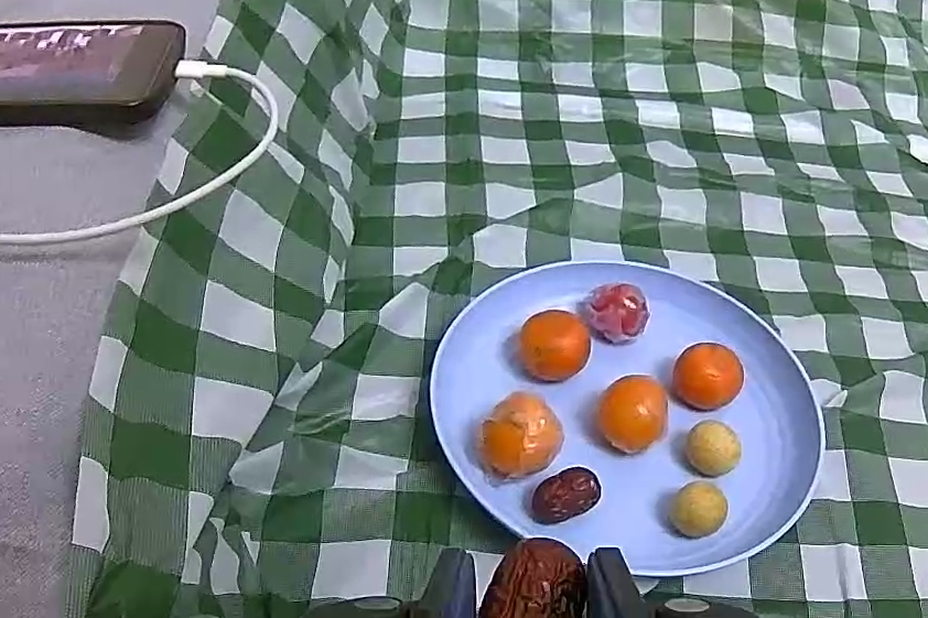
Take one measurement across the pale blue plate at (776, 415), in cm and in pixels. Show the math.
True size ≈ 20.1 cm
Edge pixels: (436, 353), (816, 476)
Size in the image = √((816 − 436)² + (476 − 353)²) = 399 px
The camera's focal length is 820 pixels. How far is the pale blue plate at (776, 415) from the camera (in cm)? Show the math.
Depth = focal length × true size / size in the image = 820 × 20.1 / 399 = 41.3 cm
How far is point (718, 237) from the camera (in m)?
0.54
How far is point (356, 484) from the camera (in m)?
0.38
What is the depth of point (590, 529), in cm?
37.7
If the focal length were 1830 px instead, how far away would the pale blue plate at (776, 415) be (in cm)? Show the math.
Depth = focal length × true size / size in the image = 1830 × 20.1 / 399 = 92.2 cm
